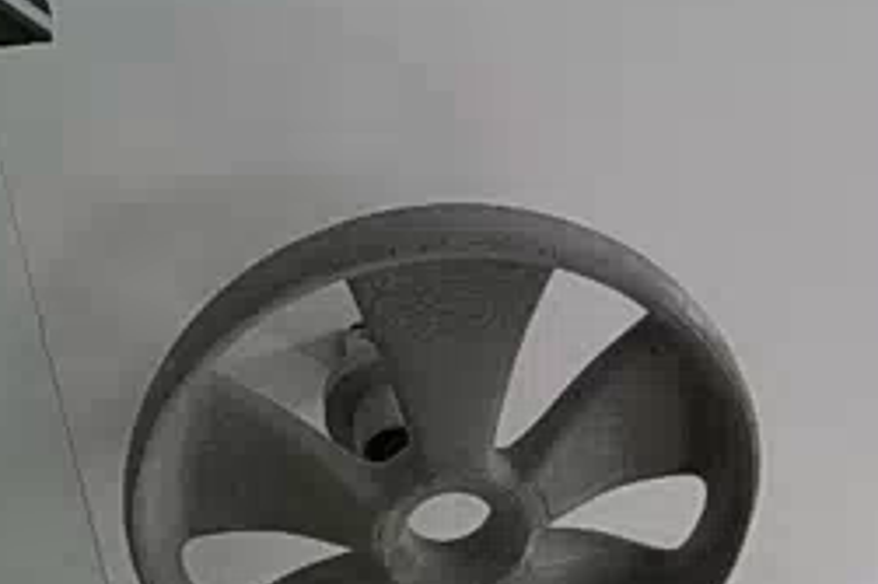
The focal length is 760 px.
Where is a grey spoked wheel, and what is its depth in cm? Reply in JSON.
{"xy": [445, 267], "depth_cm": 30.0}
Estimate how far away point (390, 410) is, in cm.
38.0
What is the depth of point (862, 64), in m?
0.449
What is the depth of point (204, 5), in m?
0.384
